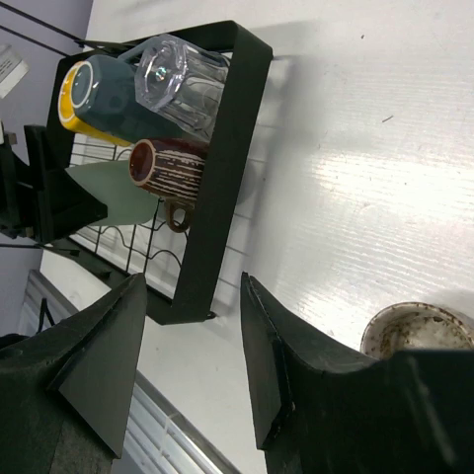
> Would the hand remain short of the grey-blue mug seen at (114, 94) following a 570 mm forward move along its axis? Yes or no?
No.
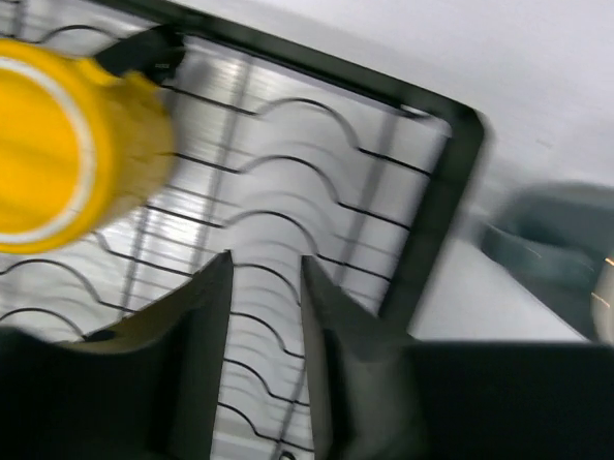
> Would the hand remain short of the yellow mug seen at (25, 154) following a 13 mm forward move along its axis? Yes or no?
Yes.
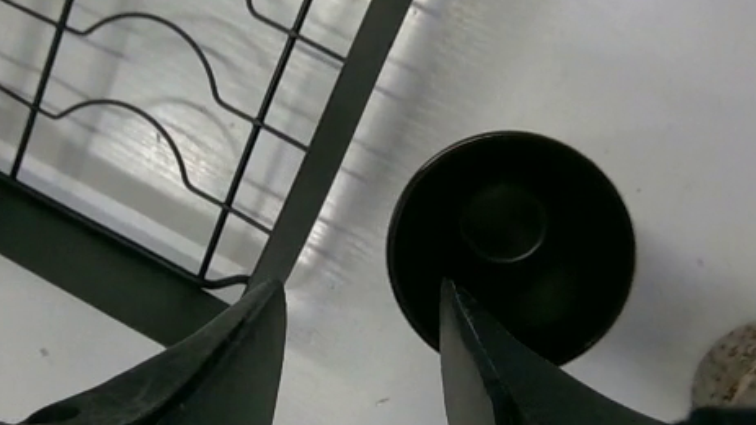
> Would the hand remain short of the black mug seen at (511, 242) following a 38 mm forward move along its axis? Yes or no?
Yes.
